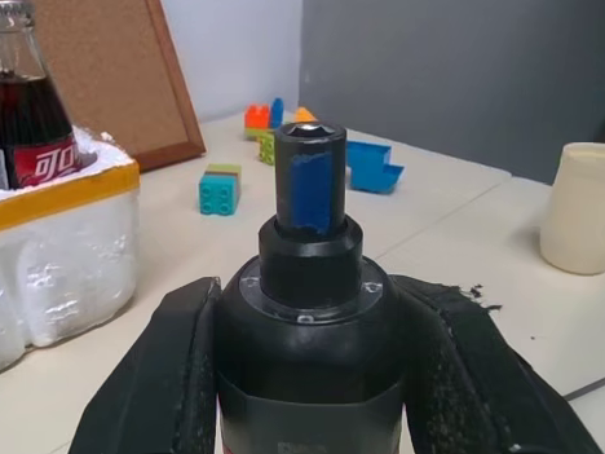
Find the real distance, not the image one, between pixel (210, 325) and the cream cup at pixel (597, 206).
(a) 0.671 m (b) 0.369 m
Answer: b
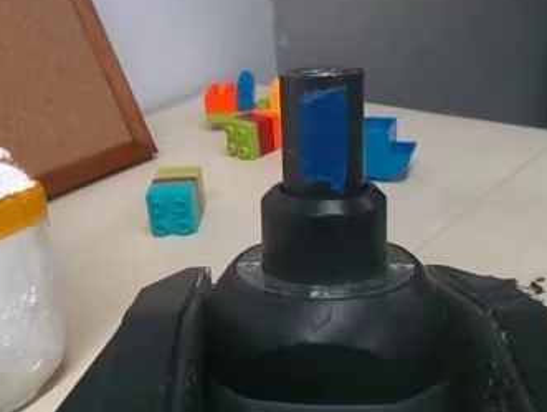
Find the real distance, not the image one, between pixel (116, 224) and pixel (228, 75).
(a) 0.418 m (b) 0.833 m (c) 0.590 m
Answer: a
